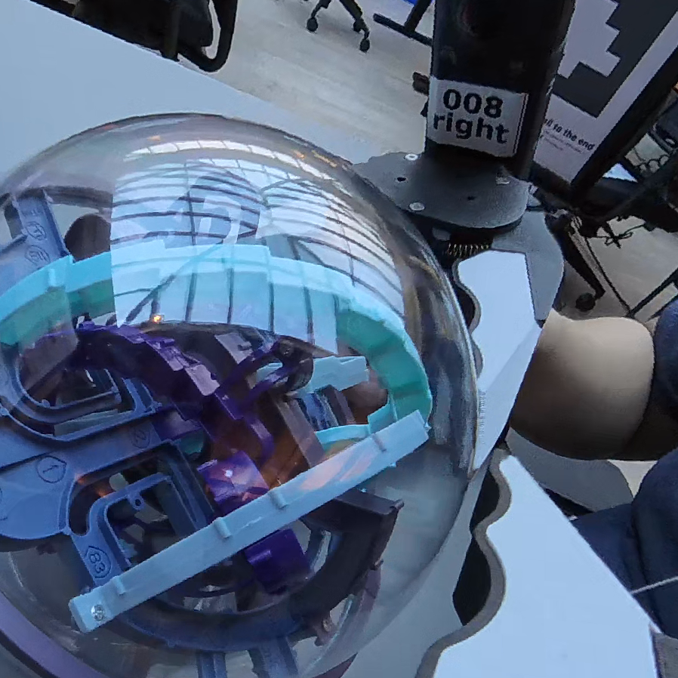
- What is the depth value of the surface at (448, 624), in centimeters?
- 30 cm
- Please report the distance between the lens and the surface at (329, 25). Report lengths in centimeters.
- 467 cm
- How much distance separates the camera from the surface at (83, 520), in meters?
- 0.11 m
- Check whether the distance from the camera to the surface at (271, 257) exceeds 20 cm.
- no
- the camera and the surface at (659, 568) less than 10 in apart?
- no
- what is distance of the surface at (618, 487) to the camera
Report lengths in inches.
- 20 in
